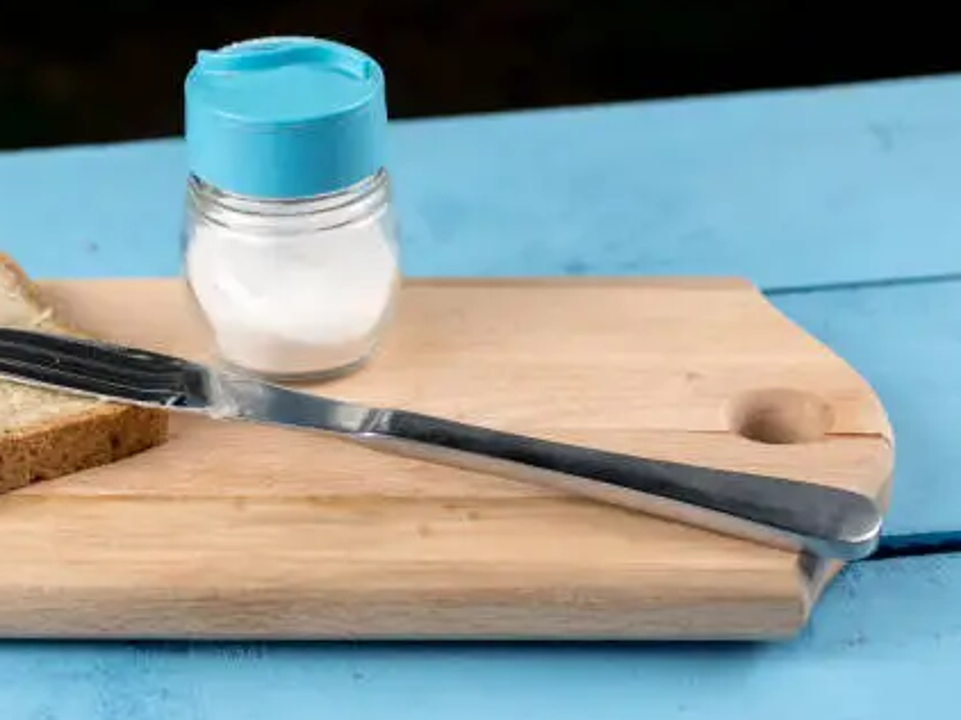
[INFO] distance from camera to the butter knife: 58.3cm
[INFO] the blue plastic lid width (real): 4.3cm
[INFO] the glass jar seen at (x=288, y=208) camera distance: 59.9cm
